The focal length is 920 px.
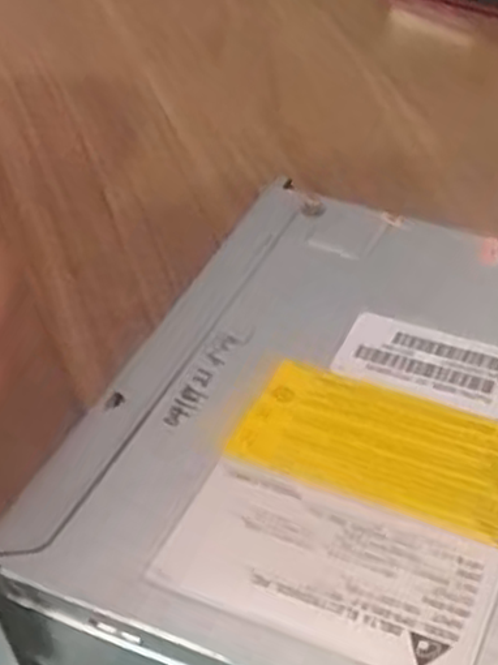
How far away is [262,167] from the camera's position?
457 millimetres

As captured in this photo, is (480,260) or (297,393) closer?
(297,393)

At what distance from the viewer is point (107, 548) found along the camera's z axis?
187 mm

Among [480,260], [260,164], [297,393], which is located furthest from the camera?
[260,164]

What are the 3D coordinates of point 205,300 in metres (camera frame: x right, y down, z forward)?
(-0.011, -0.008, 0.244)

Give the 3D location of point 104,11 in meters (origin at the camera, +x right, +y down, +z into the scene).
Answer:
(-0.086, -0.193, 0.595)

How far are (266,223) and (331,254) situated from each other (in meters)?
0.023

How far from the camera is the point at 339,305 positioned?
24.2 cm

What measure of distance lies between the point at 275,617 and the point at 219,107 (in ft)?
1.193

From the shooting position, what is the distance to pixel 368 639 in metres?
0.169

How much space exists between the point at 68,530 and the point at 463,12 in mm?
490

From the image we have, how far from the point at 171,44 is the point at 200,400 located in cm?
37.1

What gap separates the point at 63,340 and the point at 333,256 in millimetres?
144

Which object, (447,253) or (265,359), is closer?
(265,359)

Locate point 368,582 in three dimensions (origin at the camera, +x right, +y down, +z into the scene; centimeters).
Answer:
(2.4, 5.0, 17.8)

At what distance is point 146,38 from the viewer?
0.550 metres

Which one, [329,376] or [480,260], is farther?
[480,260]

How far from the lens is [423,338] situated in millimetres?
230

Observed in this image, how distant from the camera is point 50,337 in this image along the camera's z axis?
363 millimetres

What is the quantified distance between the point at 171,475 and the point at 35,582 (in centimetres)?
3.7

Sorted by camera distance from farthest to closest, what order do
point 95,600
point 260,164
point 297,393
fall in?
point 260,164
point 297,393
point 95,600

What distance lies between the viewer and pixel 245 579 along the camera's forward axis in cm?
17.9

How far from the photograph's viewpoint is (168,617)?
0.174 metres
